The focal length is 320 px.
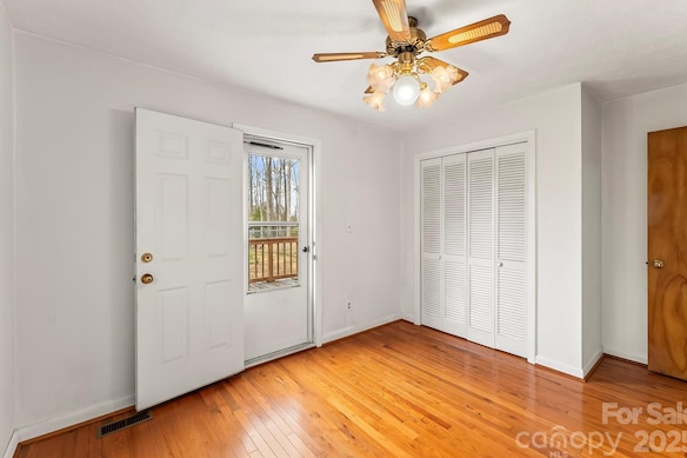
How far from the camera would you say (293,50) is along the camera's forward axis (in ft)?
6.73

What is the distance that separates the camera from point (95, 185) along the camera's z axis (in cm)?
213

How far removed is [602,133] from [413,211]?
6.59 ft

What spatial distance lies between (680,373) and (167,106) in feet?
15.0

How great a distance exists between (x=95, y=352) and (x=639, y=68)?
14.1ft

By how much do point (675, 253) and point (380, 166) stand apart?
279cm

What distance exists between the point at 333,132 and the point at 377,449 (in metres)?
2.77

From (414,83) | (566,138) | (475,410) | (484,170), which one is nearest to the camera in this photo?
(414,83)

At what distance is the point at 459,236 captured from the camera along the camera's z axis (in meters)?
3.52

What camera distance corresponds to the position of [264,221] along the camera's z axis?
3.04 metres

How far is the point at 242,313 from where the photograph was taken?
2773 millimetres

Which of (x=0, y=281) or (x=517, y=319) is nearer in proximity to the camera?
(x=0, y=281)

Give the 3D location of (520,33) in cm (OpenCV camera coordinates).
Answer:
(105, -116, 186)

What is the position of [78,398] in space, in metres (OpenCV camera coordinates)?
(-1.70, 1.08, 2.10)

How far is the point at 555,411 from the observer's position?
222cm

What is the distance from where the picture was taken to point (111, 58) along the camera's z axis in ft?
7.07

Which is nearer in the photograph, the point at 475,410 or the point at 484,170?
the point at 475,410

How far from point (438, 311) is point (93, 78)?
376 cm

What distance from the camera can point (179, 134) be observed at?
2.34m

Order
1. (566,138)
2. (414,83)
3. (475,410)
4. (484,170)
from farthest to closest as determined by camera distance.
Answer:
(484,170) → (566,138) → (475,410) → (414,83)

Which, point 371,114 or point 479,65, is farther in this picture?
point 371,114

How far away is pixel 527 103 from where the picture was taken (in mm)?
2884

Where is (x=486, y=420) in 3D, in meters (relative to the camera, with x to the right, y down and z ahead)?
(0.94, 1.26, 2.13)
